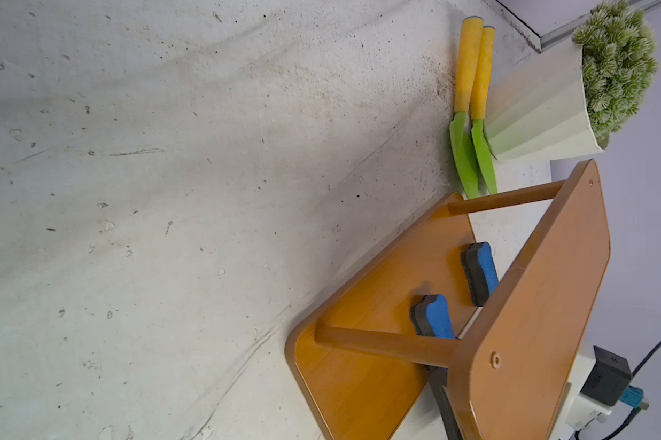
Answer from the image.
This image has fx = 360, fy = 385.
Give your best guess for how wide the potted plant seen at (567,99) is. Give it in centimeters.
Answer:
12.2 cm
